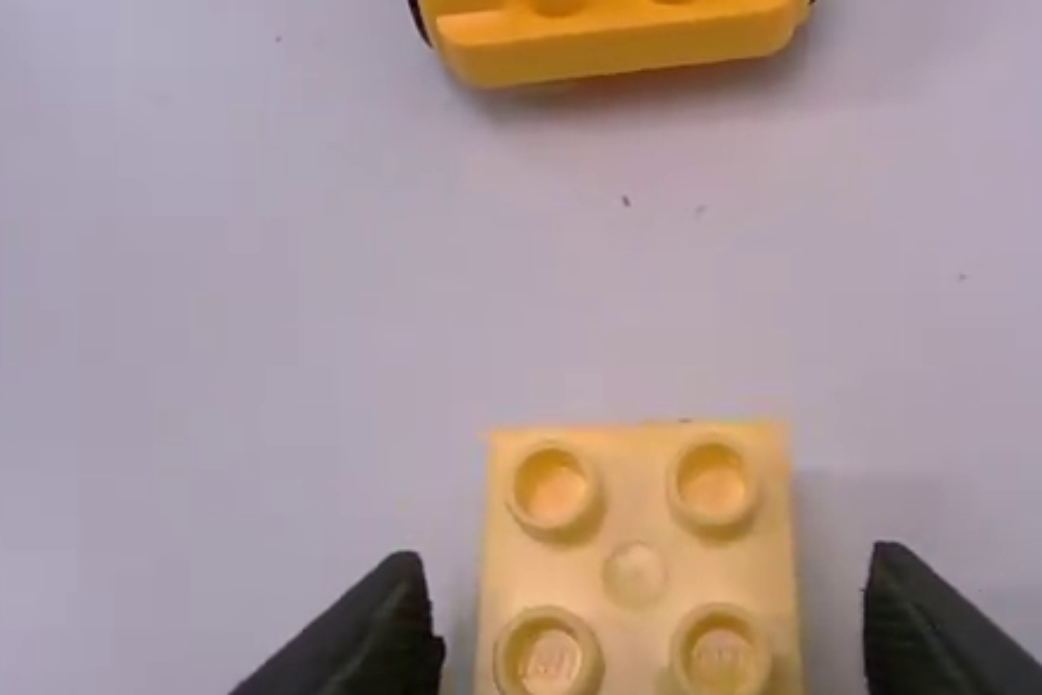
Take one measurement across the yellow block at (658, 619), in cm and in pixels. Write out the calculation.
Real size: about 3.1 cm
Endpoints: (479, 619), (796, 619)
Size in pixels = 796 - 479 = 317 px
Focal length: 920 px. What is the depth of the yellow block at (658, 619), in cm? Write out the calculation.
Distance = focal length * real size / size in pixels = 920 * 3.1 / 317 = 9.0 cm
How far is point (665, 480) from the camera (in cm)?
9.5
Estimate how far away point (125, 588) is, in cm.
11.3
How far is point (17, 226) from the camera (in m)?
0.142
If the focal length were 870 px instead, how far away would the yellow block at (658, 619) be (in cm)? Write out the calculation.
Distance = focal length * real size / size in pixels = 870 * 3.1 / 317 = 8.5 cm
